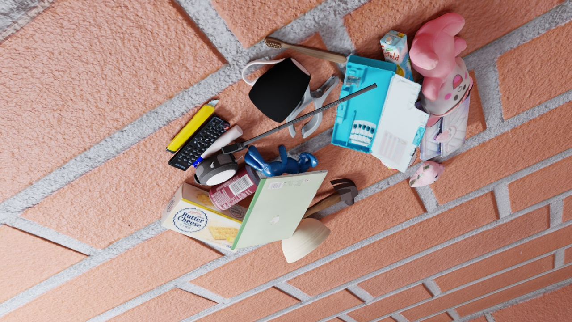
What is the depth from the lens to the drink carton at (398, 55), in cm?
78.2
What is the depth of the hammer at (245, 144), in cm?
79.6
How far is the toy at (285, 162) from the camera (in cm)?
92.9
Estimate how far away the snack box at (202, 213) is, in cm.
99.7
